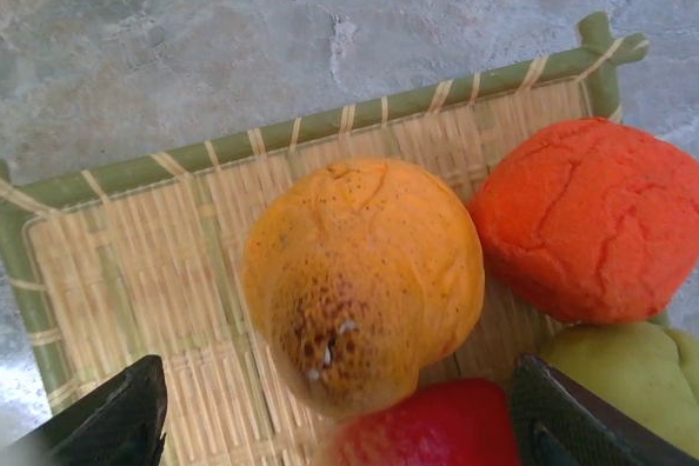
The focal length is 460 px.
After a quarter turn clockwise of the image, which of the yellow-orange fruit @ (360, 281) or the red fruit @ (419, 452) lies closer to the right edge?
The yellow-orange fruit.
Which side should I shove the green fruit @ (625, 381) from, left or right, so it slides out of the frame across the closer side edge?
Left.
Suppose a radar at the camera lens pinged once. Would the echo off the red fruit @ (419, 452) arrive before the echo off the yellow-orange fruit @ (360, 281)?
No.
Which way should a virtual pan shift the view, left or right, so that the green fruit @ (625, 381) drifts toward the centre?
Right.
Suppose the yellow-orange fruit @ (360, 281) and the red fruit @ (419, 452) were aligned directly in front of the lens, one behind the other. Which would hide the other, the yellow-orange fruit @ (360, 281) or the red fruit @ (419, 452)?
The yellow-orange fruit.
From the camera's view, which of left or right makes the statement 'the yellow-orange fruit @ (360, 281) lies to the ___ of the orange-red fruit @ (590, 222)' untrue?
Right.
